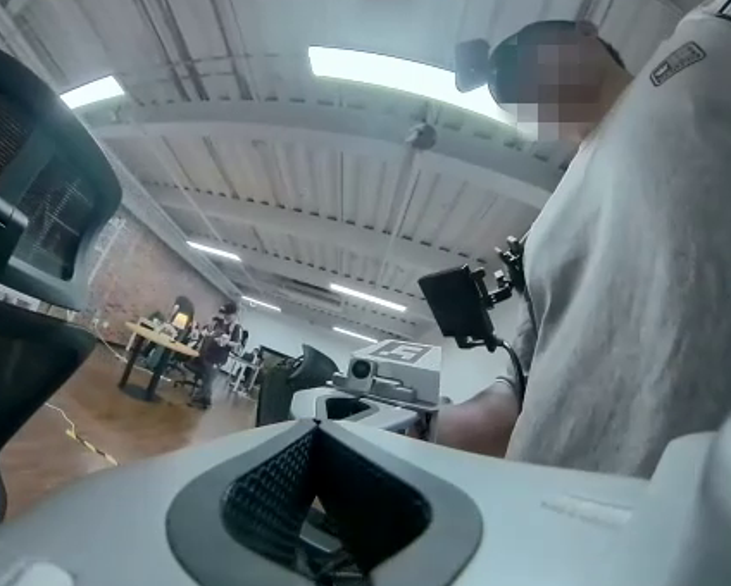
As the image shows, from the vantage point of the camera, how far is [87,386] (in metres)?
1.548

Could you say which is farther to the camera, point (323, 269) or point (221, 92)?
point (323, 269)

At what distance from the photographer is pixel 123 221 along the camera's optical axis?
2677 mm

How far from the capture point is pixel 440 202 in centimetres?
258.3

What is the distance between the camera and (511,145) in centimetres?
177.9

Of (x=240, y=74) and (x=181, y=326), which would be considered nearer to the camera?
(x=240, y=74)

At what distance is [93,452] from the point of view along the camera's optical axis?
0.894m

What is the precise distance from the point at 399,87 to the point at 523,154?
121.0cm

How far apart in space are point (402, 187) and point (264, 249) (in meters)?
3.232

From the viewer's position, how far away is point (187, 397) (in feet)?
10.221

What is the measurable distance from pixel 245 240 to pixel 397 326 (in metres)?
3.518

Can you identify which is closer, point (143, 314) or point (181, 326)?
point (181, 326)

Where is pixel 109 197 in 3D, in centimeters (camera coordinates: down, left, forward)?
(-12.7, 31.3, 21.9)

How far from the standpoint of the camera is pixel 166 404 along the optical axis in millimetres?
2409

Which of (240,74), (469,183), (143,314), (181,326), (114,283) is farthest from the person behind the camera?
(143,314)

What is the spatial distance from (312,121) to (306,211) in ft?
5.307

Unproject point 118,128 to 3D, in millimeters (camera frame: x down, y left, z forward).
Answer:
(-1892, 2598, 1777)

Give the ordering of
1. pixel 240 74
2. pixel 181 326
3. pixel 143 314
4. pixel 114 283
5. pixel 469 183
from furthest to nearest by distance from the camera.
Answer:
pixel 143 314 → pixel 114 283 → pixel 181 326 → pixel 469 183 → pixel 240 74

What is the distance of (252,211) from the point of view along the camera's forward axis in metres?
3.330

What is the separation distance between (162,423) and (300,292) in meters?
3.402

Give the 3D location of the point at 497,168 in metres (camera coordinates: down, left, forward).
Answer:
(-0.858, -0.939, 1.689)

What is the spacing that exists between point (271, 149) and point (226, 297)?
356.5 cm

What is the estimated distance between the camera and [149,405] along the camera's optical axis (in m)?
2.076
